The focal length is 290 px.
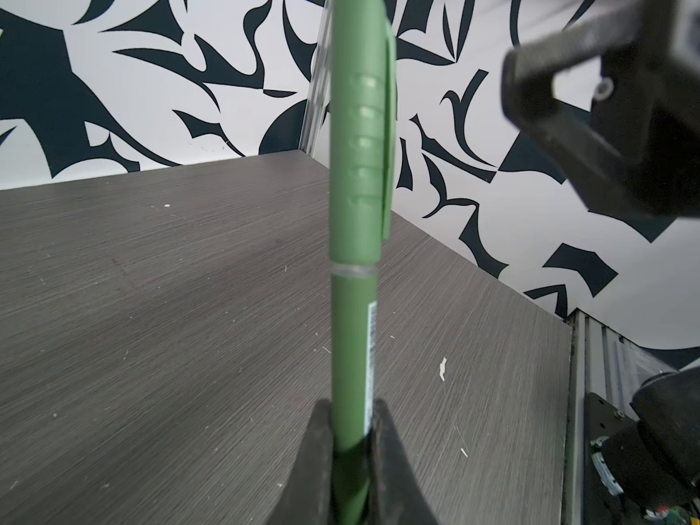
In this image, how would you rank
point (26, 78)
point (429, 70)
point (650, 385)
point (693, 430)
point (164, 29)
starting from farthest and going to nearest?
point (429, 70) > point (164, 29) > point (26, 78) > point (650, 385) > point (693, 430)

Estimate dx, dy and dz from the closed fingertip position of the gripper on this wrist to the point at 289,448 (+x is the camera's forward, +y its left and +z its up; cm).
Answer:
(16.8, 5.2, -10.6)

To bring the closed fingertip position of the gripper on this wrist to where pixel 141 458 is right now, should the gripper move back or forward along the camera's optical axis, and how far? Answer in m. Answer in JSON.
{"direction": "forward", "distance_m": 0.133}

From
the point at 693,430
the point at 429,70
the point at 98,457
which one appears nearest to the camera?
the point at 98,457

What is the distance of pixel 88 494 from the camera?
20.8 cm

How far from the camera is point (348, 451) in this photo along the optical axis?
0.07 meters

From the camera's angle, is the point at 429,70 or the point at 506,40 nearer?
the point at 506,40

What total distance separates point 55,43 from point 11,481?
46.6 centimetres

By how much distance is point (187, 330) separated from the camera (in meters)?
0.31

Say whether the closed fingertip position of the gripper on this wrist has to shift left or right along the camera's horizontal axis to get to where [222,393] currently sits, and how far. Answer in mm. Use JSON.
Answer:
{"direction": "left", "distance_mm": 120}

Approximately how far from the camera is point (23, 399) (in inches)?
9.16

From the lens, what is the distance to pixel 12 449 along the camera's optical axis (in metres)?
0.21

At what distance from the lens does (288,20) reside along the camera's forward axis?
0.60 m

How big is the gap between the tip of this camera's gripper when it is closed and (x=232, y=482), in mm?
201

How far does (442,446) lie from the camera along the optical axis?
1.008 ft

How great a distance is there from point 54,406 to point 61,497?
66 millimetres

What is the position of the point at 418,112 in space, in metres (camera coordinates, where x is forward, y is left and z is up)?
(0.624, -0.149, 0.305)

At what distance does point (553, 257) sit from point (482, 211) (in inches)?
6.05

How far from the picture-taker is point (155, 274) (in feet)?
1.16

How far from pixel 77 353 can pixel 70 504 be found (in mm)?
115

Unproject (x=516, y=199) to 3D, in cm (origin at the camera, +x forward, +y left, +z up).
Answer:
(57.4, -32.5, 11.6)

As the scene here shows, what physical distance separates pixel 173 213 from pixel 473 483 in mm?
495

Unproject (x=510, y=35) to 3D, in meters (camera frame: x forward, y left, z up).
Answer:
(0.491, -0.276, 0.366)

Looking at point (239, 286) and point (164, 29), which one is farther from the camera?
point (164, 29)

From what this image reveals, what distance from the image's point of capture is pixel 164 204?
1.478 ft

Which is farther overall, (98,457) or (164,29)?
(164,29)

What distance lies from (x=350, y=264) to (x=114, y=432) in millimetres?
283
